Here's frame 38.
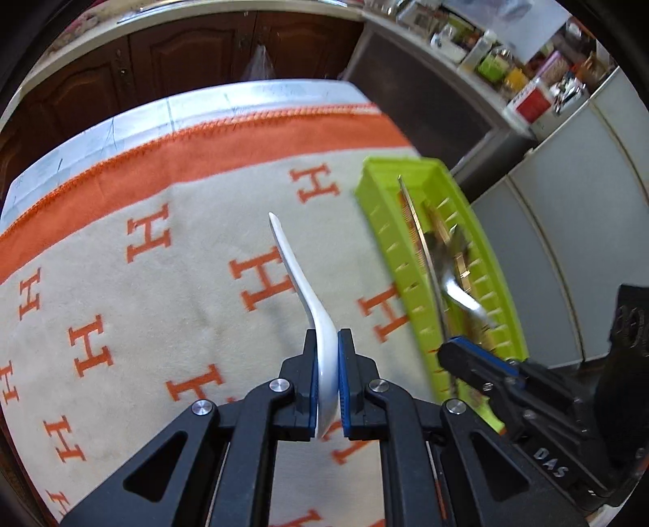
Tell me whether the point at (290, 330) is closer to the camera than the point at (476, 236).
yep

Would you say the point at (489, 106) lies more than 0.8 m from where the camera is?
nope

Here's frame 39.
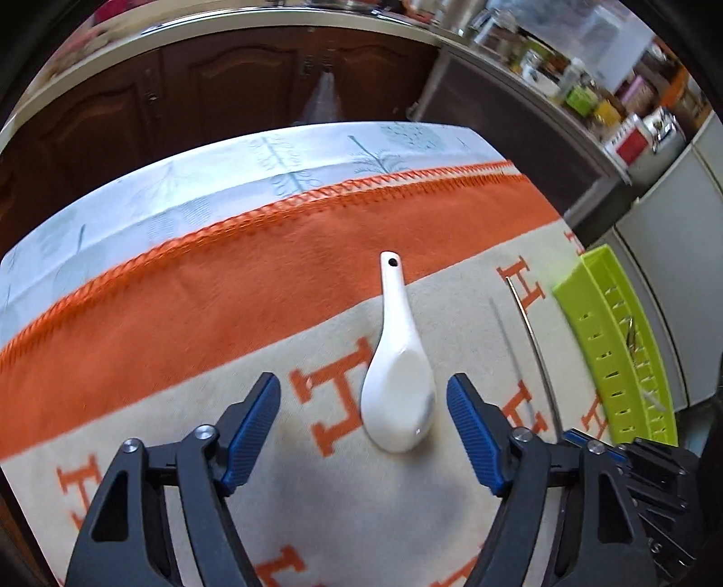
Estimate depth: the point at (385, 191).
approximately 0.205 m

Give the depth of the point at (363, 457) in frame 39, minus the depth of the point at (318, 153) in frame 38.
-0.151 m

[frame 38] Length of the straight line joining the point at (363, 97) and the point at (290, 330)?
approximately 0.417 m

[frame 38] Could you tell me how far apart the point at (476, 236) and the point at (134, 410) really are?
approximately 0.383 m

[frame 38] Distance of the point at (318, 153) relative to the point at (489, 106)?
approximately 0.486 m

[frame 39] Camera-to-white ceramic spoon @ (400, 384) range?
approximately 0.127 m

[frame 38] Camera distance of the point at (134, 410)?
approximately 0.135 m

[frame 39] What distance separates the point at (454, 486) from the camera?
approximately 0.123 m

